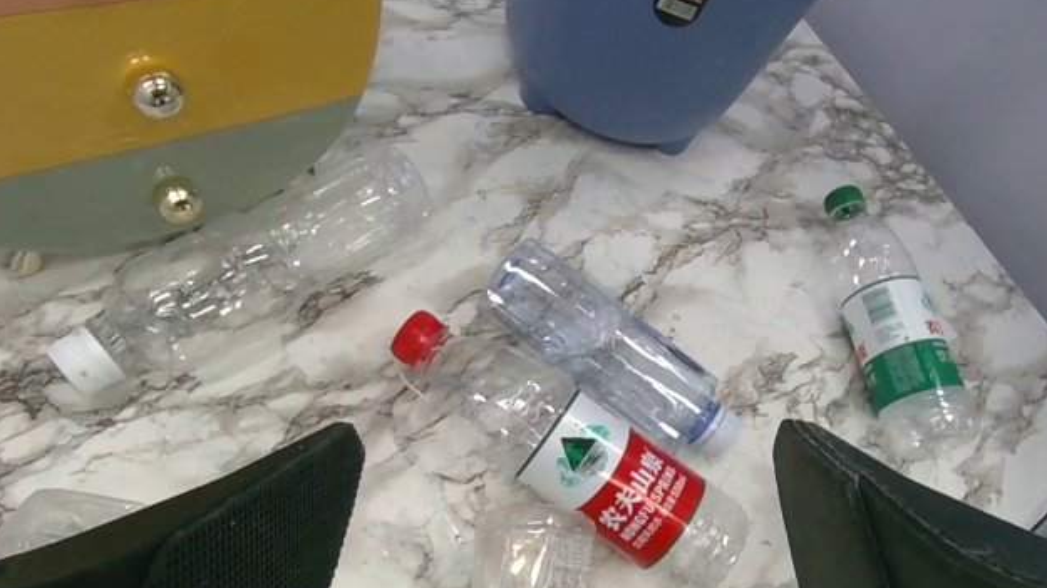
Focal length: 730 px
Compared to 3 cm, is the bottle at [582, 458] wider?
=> yes
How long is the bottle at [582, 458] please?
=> around 22.5 cm
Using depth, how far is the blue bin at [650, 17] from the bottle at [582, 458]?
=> around 27.9 cm
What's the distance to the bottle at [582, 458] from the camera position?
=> around 39.0 cm
